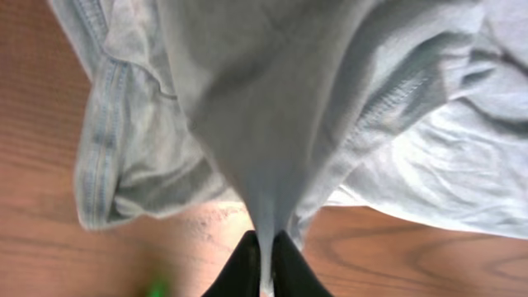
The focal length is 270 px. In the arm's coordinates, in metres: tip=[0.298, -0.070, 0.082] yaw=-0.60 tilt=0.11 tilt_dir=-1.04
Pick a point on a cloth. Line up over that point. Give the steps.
Cloth: pixel (257, 96)
Spot straight below the gripper: (251, 137)
Error right in the image ≈ 0.005 m
Error up in the image ≈ 0.025 m
Image right, in the arm's axes = (cos(yaw), sin(yaw)) = (cos(-0.60), sin(-0.60)) = (0.825, -0.565)
Image up, in the arm's axes = (-sin(yaw), cos(yaw)) = (0.565, 0.825)
Move = error right × image right + error up × image up = 0.005 × (0.825, -0.565) + 0.025 × (0.565, 0.825) = (0.018, 0.018) m
Target = tip + move = (0.298, -0.070) + (0.018, 0.018) = (0.316, -0.052) m
Distance to move = √(0.018² + 0.018²) = 0.025 m
Lined up before the move (within 0.02 m)? 0.025 ≥ 0.02, so no
